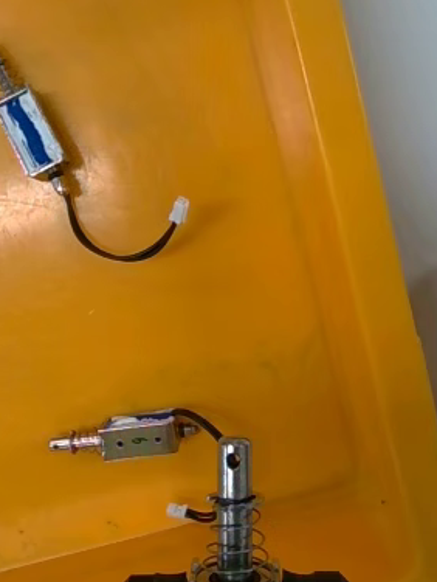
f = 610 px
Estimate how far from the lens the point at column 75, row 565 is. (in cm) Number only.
25.7

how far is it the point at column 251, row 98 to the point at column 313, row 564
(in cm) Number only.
17.4

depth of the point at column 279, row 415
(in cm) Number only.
25.4

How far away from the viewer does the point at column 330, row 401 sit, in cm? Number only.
25.3

